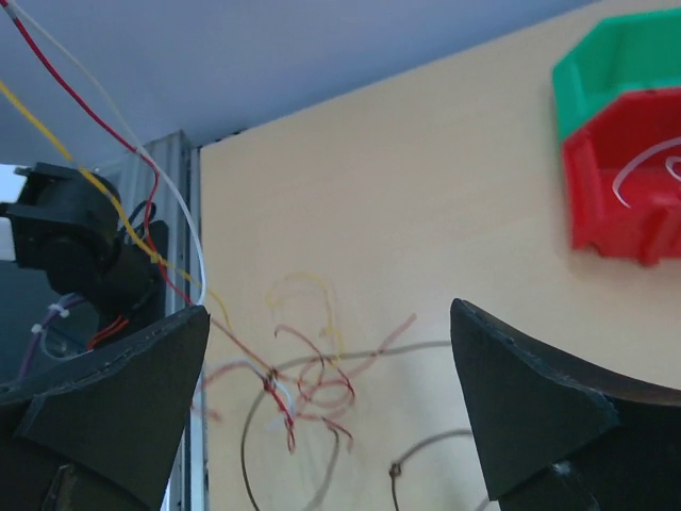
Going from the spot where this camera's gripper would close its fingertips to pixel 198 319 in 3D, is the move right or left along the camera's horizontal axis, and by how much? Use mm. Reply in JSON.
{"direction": "left", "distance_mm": 42}

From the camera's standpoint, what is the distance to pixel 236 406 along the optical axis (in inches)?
13.40

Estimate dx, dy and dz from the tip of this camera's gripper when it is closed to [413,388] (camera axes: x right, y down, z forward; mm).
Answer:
(58, 77, 164)

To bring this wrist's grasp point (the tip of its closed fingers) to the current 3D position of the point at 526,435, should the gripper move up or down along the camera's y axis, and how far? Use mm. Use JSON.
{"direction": "down", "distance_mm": 19}

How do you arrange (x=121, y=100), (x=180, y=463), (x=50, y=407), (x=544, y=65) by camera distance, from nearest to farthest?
1. (x=50, y=407)
2. (x=180, y=463)
3. (x=544, y=65)
4. (x=121, y=100)

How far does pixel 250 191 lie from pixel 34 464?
45.6 centimetres

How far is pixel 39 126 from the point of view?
0.572m

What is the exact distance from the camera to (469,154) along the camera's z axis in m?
0.446

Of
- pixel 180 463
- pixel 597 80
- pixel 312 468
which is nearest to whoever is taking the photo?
pixel 312 468

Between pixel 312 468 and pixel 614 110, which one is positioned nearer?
pixel 312 468

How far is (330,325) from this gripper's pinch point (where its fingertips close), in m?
0.218

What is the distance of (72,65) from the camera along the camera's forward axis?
0.528m

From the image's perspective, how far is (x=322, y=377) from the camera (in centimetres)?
33.7

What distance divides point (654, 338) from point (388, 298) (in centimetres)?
19.5

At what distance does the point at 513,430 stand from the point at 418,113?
18.59 inches

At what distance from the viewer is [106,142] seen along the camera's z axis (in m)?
0.613

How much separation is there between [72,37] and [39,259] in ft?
1.085

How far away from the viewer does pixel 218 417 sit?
33.8 centimetres

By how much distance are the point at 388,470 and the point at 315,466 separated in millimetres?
53

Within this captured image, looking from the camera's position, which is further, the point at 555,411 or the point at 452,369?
the point at 452,369

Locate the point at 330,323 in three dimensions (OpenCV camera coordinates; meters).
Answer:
(-0.011, 0.056, 0.366)

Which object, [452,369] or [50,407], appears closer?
[50,407]

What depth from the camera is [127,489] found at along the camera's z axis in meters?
0.093

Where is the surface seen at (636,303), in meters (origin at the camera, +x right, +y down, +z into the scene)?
(0.218, 0.034, 0.308)

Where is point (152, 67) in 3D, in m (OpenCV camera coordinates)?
(-0.250, -0.252, 0.549)

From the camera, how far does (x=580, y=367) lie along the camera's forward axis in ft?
0.281

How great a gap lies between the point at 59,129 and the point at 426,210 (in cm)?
52.6
